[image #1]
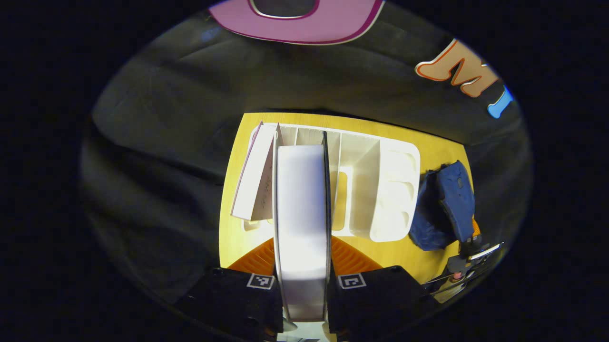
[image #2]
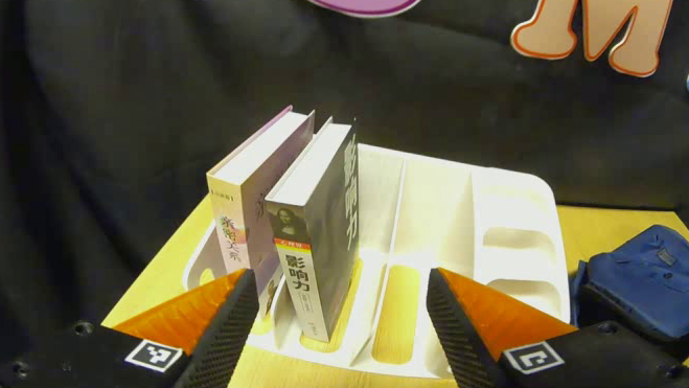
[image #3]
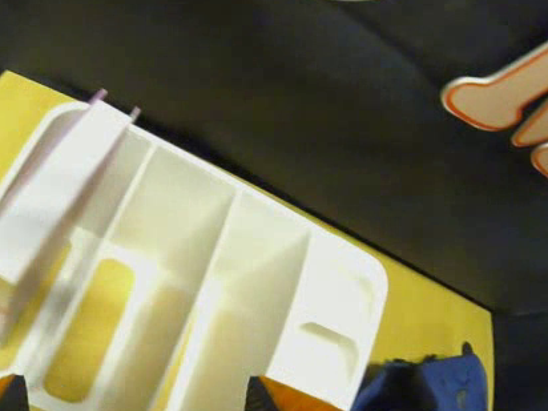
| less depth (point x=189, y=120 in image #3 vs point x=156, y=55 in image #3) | Point x=156, y=55 in image #3. |
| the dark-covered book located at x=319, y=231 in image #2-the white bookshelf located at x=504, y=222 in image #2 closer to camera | The dark-covered book. |
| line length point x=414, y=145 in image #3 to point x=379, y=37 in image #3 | 161 millimeters. |
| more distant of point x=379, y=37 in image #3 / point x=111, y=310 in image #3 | Point x=111, y=310 in image #3. |
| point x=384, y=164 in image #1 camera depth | 278 millimeters. |
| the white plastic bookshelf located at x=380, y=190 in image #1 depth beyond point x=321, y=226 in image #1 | 173 millimeters. |
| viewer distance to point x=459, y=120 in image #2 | 464 millimeters. |
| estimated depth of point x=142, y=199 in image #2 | 527 millimeters. |
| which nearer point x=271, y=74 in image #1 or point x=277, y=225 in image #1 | Point x=277, y=225 in image #1. |
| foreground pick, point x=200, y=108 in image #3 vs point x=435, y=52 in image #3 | Point x=435, y=52 in image #3. |
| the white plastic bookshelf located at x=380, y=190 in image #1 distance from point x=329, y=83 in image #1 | 277 millimeters. |
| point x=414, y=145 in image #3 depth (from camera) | 461 millimeters. |
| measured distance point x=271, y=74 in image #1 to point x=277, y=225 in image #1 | 313 millimeters. |
